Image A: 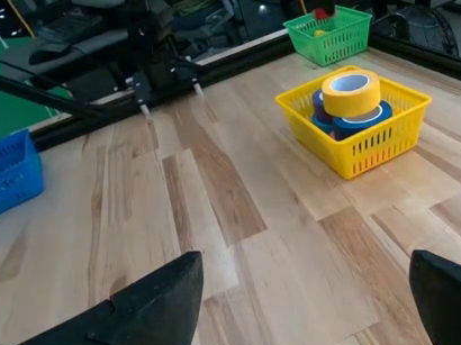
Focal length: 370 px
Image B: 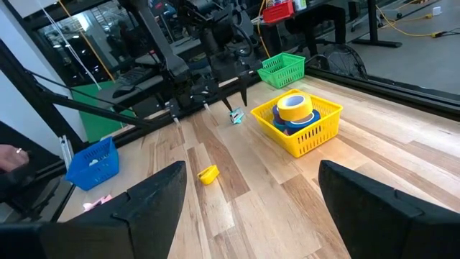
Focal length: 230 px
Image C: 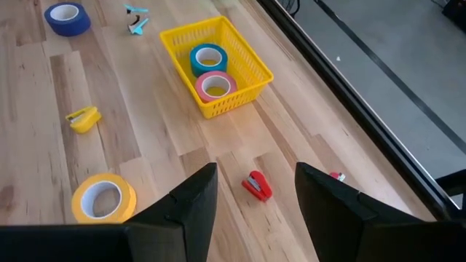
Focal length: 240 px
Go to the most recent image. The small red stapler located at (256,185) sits 193 mm from the gripper's fingertips.
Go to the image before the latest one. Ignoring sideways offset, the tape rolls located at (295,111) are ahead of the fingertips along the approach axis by 288 mm.
